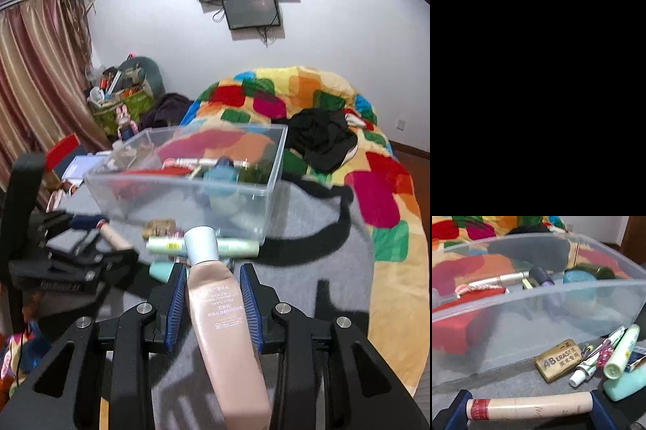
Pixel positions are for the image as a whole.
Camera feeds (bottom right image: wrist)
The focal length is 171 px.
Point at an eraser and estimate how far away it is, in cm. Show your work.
Position in the image: (560, 359)
Opposite edges: (552, 347), (566, 373)
Size in the image = sqrt((566 - 552)**2 + (373 - 347)**2) = 30 px
Actual size ~ 2.6 cm
Depth = focal length * actual size / size in the image = 171 * 2.6 / 30 = 14.8 cm
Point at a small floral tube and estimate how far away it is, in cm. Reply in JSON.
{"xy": [589, 365], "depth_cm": 13.8}
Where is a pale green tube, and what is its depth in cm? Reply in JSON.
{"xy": [622, 351], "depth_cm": 12.7}
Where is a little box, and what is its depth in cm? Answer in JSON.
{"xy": [640, 355], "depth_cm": 14.4}
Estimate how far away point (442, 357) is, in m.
0.11
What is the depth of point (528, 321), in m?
0.12
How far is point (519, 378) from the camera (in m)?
0.15
